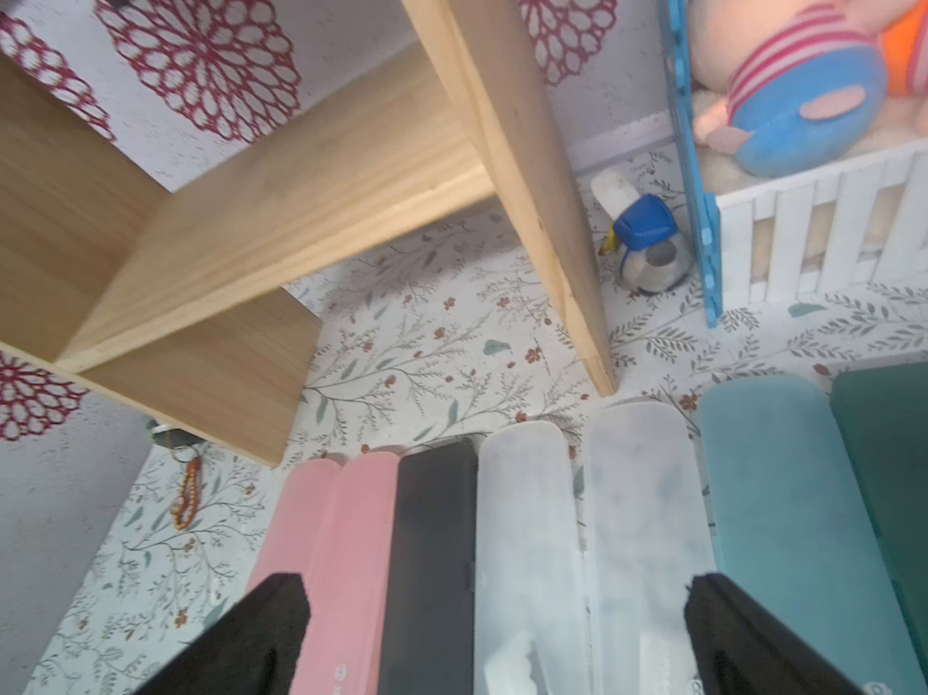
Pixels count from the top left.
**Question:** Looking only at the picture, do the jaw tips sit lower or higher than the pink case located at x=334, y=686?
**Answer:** higher

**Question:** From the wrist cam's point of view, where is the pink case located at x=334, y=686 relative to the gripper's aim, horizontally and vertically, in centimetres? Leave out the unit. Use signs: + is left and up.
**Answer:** (12.3, -25.3)

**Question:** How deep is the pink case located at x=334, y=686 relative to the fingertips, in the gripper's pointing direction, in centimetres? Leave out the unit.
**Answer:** 11.4

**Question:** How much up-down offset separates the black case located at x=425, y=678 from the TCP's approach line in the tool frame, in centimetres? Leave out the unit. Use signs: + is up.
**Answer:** -21.5

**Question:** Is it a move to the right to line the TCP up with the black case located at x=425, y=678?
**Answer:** no

